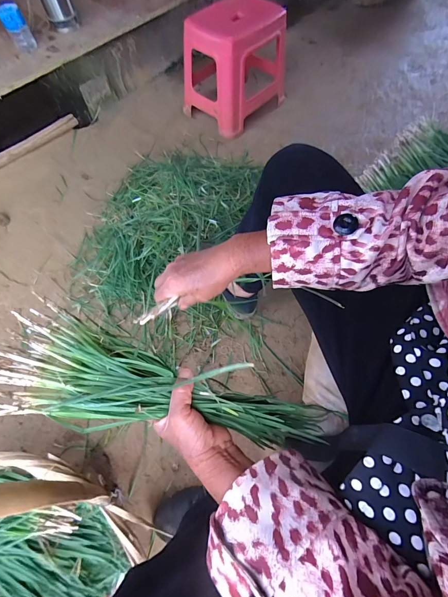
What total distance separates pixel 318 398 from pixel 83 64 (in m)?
1.51

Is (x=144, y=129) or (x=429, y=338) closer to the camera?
(x=429, y=338)

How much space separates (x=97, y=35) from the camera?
102.7cm

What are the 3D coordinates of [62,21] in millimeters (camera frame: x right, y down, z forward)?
(-558, -961, 1023)

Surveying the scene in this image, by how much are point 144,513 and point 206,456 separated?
0.42 metres

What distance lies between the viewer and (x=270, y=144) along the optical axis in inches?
47.95

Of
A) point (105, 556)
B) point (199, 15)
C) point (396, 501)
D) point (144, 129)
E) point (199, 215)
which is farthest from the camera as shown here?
point (144, 129)

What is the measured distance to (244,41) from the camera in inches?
38.30

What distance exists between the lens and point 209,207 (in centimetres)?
87.3

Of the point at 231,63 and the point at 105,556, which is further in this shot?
the point at 231,63

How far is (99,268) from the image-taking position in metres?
0.87

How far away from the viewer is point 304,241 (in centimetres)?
34.1

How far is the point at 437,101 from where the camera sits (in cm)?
126.3

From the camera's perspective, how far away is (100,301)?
861 mm

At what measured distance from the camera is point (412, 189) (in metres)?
0.32

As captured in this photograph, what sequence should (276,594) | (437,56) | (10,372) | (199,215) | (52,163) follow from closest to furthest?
(276,594), (10,372), (199,215), (52,163), (437,56)

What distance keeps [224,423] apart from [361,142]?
123.2 centimetres

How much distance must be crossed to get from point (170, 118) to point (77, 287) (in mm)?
830

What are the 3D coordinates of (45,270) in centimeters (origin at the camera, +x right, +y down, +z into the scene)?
(-52.1, -8.5, 90.4)

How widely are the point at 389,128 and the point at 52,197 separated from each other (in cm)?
129.5

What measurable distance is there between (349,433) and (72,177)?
114.4 cm

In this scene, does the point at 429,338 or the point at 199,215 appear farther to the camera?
the point at 199,215

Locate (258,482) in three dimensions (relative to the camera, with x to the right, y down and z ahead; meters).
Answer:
(0.036, 0.188, 0.325)
